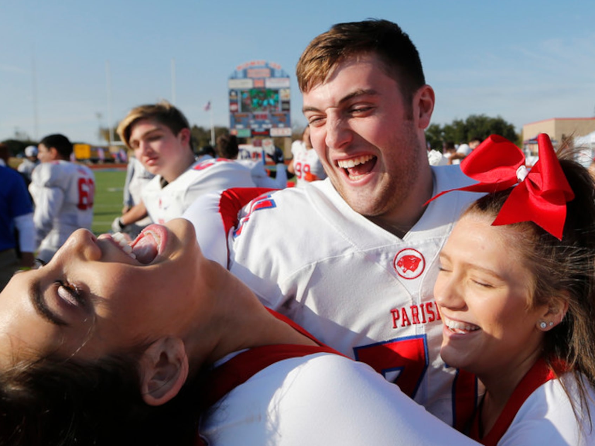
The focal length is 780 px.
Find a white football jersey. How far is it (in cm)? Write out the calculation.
Position in the image: (346, 275)
Edges: (208, 198), (472, 396)
Span in pixels = sqrt((472 - 208)**2 + (396 - 198)**2) = 330 px
True span ~ 39.9 cm
Depth = focal length * true span / span in pixels = 780 * 39.9 / 330 = 94.3 cm
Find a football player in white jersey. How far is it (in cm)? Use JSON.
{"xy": [349, 240], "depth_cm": 95.0}
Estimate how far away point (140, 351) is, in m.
0.742
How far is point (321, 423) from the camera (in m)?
0.664
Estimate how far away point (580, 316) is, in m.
0.850
